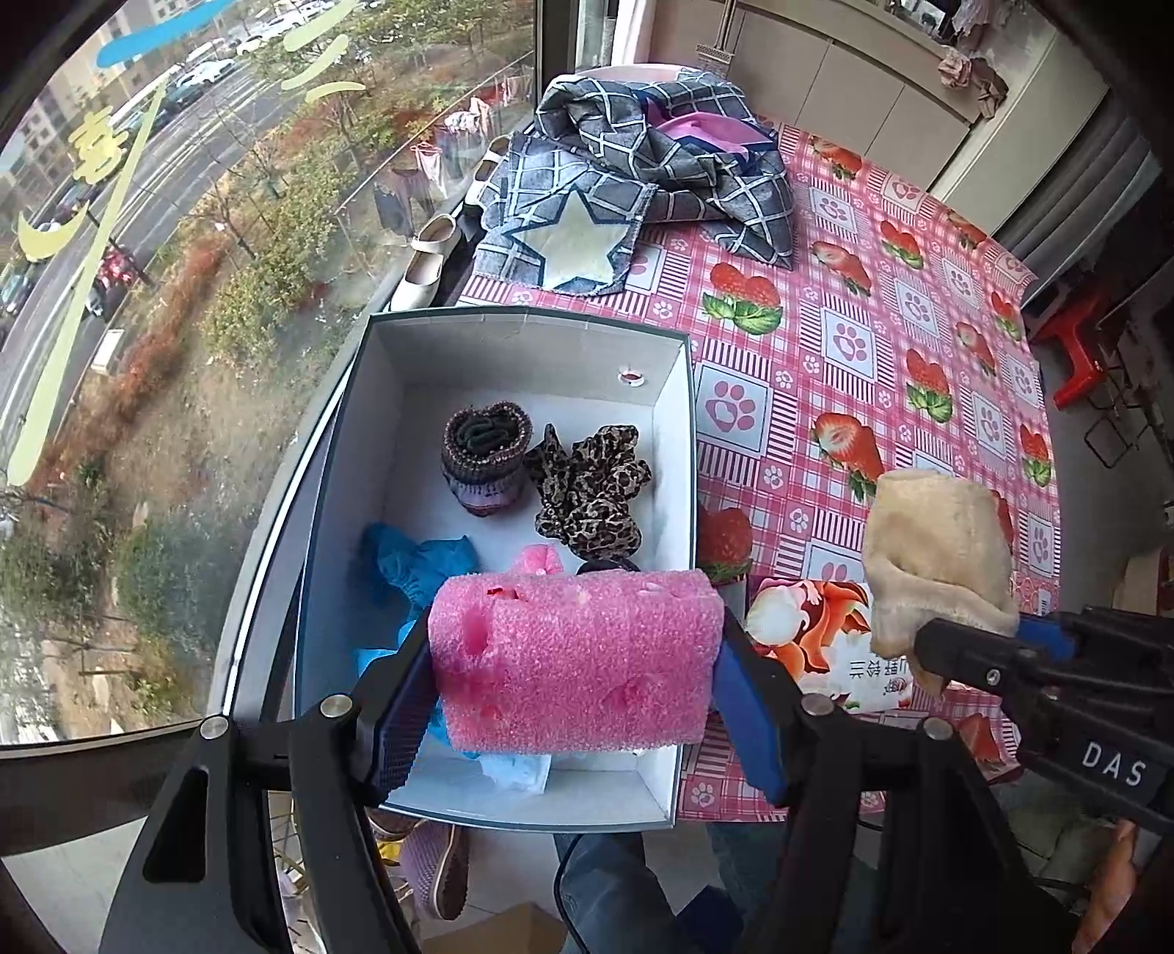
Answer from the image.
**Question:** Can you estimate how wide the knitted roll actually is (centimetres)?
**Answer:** Approx. 5 cm

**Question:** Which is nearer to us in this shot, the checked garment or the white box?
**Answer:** The white box

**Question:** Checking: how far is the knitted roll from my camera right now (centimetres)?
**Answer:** Approx. 26 cm

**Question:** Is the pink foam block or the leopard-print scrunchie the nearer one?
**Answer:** The pink foam block

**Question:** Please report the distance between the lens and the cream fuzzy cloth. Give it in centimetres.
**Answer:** Approx. 12 cm

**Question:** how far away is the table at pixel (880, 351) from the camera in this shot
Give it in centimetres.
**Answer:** Approx. 38 cm

